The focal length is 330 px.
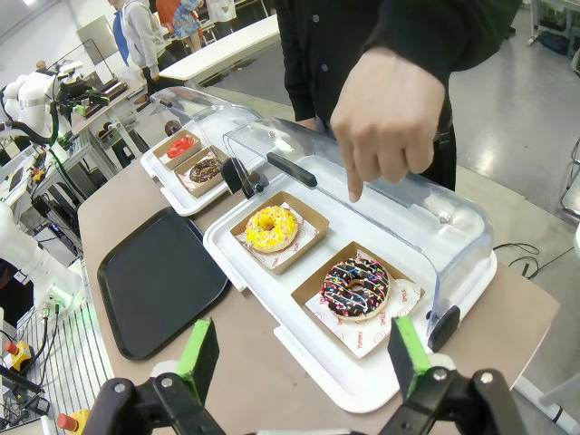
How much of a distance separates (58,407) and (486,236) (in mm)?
948

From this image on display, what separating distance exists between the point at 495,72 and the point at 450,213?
2306mm

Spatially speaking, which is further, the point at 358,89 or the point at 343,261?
the point at 343,261

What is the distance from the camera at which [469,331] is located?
1.158 ft

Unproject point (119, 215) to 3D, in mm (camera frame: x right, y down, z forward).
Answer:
(-483, -37, 882)

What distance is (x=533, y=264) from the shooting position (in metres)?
0.982

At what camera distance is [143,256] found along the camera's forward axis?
28.74 inches

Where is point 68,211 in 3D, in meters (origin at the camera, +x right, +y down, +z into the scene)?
(-1.615, -0.122, 2.102)

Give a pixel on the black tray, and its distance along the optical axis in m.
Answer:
(158, 280), 0.657 m

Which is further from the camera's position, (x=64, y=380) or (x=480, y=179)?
(x=480, y=179)

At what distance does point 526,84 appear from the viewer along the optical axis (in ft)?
5.329

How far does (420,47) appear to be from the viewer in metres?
0.219

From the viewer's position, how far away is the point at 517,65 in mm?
1783

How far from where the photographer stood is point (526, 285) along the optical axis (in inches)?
13.74

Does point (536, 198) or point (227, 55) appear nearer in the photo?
point (536, 198)

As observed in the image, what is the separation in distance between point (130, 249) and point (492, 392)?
0.821m

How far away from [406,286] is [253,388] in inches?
10.05

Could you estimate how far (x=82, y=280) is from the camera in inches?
35.29
